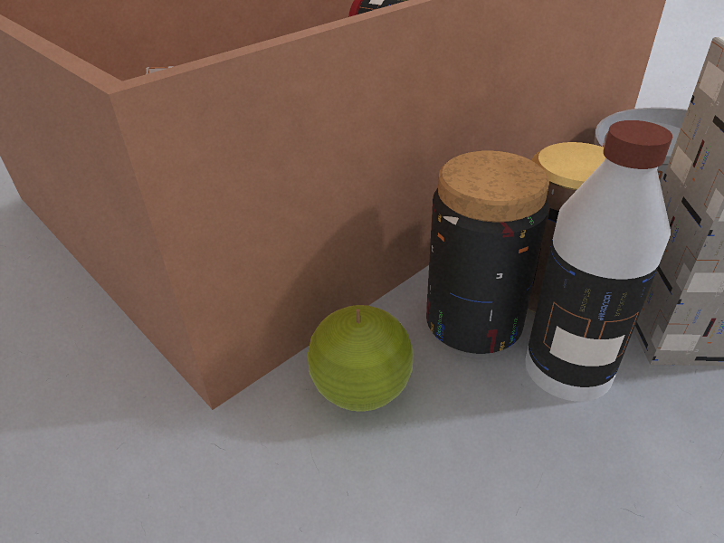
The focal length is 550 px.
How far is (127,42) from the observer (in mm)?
600

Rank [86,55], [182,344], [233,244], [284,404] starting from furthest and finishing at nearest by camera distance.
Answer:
[86,55], [284,404], [182,344], [233,244]

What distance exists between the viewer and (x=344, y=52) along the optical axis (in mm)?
316

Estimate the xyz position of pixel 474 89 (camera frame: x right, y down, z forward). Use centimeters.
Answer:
(8.6, -14.0, 42.0)

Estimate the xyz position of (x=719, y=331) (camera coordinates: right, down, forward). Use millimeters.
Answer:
(241, 41, 368)

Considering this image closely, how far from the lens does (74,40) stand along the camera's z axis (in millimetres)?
564

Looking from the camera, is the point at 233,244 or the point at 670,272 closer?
the point at 233,244

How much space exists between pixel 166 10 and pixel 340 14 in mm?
264

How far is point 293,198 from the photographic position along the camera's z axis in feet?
1.11

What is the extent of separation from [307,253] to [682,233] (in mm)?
242

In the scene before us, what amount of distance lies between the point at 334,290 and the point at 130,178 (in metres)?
0.18

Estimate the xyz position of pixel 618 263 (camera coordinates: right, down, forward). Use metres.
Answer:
(0.139, -0.004, 0.296)

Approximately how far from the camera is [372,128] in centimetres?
36.0

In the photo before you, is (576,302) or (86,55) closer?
(576,302)

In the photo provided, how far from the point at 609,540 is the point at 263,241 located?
0.26 m

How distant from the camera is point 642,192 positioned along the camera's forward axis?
284 millimetres

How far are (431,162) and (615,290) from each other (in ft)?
0.57

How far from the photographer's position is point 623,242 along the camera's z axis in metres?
0.29

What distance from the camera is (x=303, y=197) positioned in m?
0.34

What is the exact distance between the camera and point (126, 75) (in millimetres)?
614

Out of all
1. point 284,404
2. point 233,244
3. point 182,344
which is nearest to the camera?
point 233,244

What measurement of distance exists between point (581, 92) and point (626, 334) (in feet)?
1.02

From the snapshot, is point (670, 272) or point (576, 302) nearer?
point (576, 302)
